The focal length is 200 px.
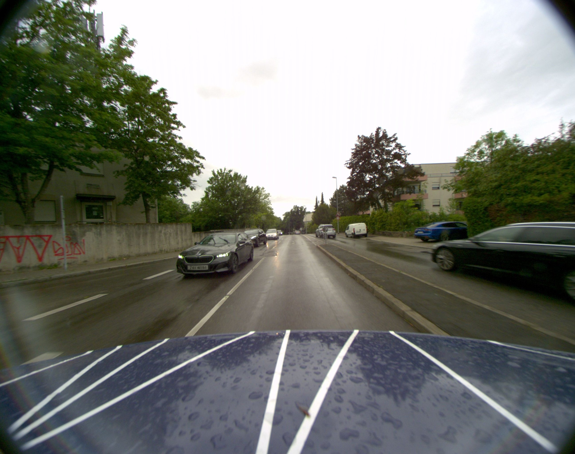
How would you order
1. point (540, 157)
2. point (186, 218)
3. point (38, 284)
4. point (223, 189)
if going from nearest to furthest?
point (38, 284), point (540, 157), point (223, 189), point (186, 218)

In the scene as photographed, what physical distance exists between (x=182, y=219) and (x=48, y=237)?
109 feet

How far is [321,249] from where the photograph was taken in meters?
12.9

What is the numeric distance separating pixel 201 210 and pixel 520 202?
43334 mm

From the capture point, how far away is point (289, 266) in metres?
8.64

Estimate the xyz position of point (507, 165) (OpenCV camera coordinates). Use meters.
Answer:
(11.51, -3.37, 10.62)

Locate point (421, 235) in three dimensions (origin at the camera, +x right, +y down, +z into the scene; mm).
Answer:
(9391, 455, 14274)

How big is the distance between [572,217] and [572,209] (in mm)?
584

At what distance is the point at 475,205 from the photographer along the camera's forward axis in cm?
1134

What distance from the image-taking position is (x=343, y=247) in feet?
47.7

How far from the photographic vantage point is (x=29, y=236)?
8.50m

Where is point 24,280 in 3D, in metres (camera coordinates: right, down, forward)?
(-10.04, 1.93, 7.68)

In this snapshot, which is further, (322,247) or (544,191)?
(322,247)

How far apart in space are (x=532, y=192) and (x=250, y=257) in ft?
42.0

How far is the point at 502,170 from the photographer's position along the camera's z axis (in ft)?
35.4

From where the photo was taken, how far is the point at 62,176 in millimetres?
14415

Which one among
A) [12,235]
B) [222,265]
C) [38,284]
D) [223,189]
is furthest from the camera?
[223,189]

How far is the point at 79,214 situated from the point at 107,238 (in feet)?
23.7

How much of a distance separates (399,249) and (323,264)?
6.59 m

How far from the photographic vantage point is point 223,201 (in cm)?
3726

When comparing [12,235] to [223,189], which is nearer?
[12,235]

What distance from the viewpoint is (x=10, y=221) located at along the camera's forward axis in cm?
1280

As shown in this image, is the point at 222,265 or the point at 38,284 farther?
the point at 38,284
